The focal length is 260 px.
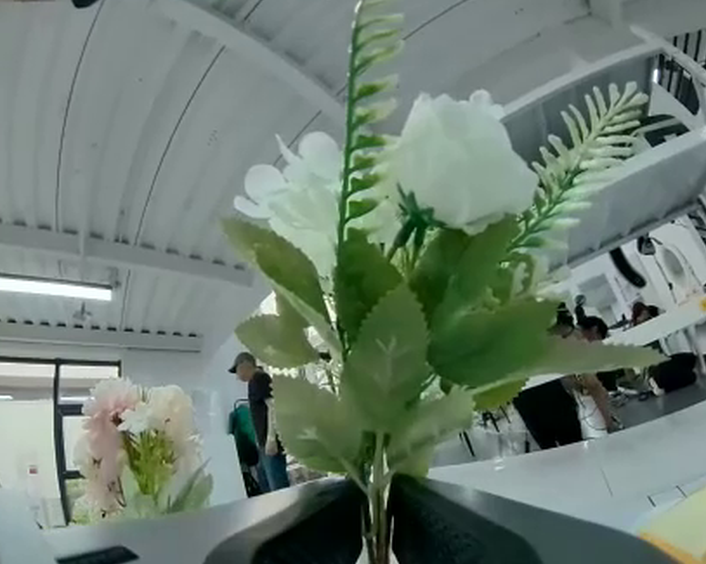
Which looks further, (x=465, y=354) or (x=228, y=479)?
(x=228, y=479)

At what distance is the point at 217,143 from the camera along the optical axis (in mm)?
1737

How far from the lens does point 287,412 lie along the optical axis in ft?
0.30

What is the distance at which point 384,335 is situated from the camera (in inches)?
3.45

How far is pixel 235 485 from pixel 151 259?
2824mm

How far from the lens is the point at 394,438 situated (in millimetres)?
85

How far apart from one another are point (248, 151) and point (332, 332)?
2164 millimetres

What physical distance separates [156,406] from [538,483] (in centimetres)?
96.9

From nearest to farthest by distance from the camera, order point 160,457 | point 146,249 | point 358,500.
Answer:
point 358,500, point 160,457, point 146,249

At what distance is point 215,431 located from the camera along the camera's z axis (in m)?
2.93

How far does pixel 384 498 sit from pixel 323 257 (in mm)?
102

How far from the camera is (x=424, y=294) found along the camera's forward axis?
9.6 cm

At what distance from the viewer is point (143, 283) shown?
2539 millimetres

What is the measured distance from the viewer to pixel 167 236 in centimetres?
221.7

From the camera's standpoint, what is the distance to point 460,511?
5.5cm

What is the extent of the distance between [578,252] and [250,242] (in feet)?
4.33

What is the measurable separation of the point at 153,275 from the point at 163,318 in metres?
0.96

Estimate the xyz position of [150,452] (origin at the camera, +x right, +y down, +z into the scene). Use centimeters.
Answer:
(-14.6, 10.8, 13.3)

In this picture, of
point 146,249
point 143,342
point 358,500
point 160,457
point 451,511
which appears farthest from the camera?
point 143,342

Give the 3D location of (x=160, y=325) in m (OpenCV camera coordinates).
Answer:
(-2.717, 0.478, 3.261)

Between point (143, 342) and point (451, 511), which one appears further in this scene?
point (143, 342)

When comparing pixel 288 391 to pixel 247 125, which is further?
pixel 247 125

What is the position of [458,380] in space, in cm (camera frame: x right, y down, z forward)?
(4.0, 3.7, 8.9)
